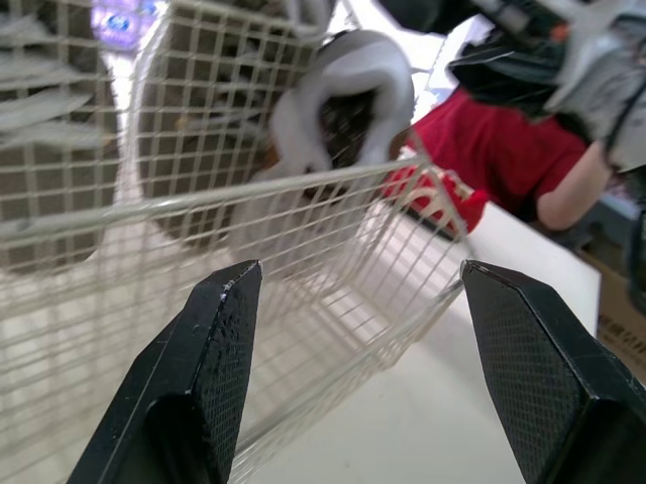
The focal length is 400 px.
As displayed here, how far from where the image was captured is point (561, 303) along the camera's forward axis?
2.80 inches

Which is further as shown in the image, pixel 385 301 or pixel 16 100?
pixel 385 301

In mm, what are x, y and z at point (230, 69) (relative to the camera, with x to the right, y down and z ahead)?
(-47, -87, 199)

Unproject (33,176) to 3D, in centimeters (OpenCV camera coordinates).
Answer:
(-12.5, -2.8, 16.9)

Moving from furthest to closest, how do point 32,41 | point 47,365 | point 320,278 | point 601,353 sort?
point 320,278 → point 47,365 → point 32,41 → point 601,353

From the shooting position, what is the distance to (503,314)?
0.08 metres

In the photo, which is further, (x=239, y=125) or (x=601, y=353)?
(x=239, y=125)

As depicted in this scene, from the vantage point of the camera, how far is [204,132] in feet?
0.72

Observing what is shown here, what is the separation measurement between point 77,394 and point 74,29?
0.17 meters

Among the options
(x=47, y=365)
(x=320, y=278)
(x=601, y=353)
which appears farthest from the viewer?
(x=320, y=278)

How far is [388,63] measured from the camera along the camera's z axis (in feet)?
0.57

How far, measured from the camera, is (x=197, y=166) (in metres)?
0.23

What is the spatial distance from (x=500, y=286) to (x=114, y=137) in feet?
0.59

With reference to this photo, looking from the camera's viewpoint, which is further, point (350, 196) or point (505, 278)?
point (350, 196)

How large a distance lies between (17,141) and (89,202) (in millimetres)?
42

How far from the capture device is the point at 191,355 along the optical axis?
0.203ft

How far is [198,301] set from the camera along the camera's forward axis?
72 mm

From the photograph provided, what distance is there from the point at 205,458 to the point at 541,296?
64 millimetres

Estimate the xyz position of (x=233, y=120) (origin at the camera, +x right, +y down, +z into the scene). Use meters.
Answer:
(-0.051, -0.068, 0.223)

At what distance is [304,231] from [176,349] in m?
0.17

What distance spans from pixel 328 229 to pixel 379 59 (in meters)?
0.10

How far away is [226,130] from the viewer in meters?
0.23

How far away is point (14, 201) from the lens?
0.561ft
